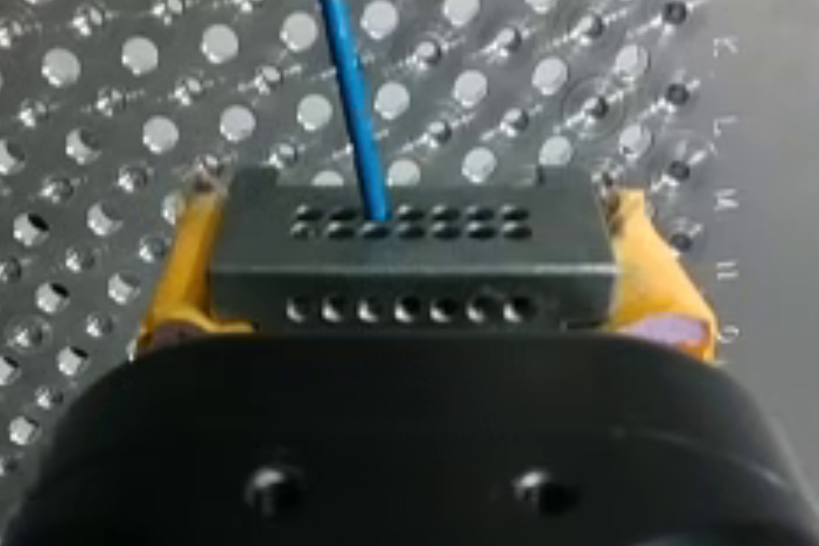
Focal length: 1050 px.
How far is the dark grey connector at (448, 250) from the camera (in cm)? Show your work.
Real span ~ 4.3 cm
Endpoints: (211, 250), (610, 250)
Span in the image = 610 - 211 = 399 px
Distance = focal length * real span / span in the image = 1050 * 4.3 / 399 = 11.3 cm
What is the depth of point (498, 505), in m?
0.064
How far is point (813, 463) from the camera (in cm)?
31.4
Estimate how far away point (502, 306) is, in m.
0.112
